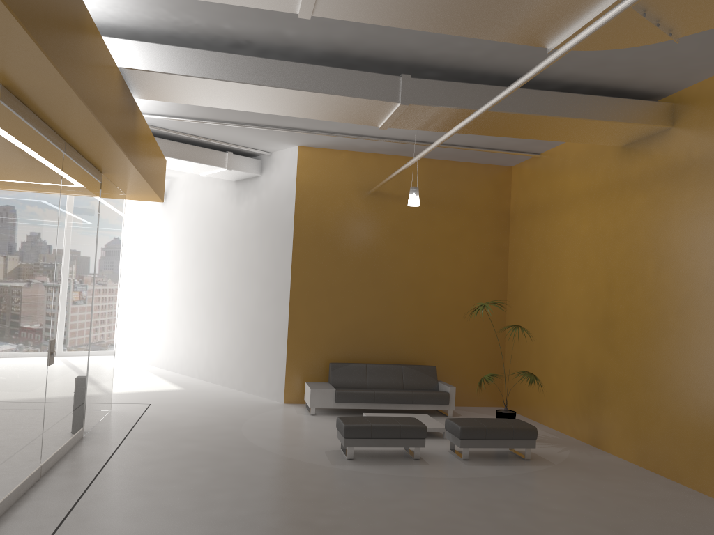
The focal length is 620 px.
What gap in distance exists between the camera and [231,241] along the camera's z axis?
12.4 metres

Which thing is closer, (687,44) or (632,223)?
(687,44)

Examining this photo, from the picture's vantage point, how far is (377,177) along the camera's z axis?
11.1 metres

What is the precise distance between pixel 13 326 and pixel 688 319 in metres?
6.75

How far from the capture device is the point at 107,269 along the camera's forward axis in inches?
333

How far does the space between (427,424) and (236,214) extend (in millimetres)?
5918

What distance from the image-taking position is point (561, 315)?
957cm

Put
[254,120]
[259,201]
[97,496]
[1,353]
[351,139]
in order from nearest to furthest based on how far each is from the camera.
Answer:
[1,353]
[97,496]
[254,120]
[351,139]
[259,201]

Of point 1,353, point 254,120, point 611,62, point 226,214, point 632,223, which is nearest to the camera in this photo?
point 1,353

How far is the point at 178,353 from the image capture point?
13810mm

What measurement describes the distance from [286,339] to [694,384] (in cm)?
633

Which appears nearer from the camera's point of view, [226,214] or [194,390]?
[194,390]

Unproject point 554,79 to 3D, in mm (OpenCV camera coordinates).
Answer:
(2270, -2158, 7102)

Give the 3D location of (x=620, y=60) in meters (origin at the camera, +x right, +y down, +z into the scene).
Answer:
(2.76, -2.16, 6.48)

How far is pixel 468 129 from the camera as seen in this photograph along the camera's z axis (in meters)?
7.65

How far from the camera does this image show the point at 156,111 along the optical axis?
921 centimetres

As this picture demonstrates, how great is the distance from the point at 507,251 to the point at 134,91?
23.8 feet

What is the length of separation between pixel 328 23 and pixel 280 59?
114 centimetres

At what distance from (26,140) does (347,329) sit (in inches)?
266

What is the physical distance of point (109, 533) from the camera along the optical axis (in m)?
4.69

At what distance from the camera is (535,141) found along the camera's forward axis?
9810 mm

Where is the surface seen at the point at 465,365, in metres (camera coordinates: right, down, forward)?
(1.98, 1.79, 11.31)

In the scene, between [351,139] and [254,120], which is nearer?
[254,120]
